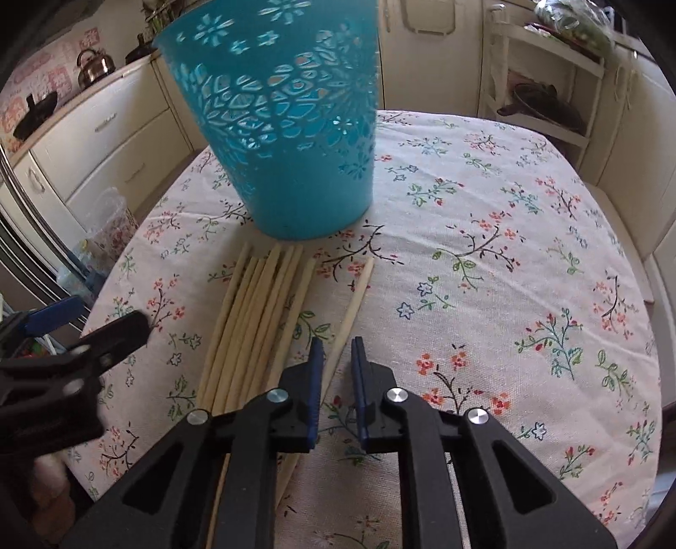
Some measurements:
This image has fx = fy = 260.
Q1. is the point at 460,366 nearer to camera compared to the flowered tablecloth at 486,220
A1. Yes.

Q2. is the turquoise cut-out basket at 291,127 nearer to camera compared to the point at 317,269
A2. Yes.

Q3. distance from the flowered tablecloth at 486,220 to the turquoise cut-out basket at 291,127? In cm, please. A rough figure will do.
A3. The estimated distance from the turquoise cut-out basket at 291,127 to the flowered tablecloth at 486,220 is 15 cm.

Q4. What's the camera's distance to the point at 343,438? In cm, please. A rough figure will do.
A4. Relative to the camera, the point at 343,438 sits at a depth of 11 cm.

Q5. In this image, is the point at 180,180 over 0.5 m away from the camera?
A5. No.

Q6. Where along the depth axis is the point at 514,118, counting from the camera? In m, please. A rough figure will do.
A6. The estimated depth of the point at 514,118 from the camera is 0.50 m.

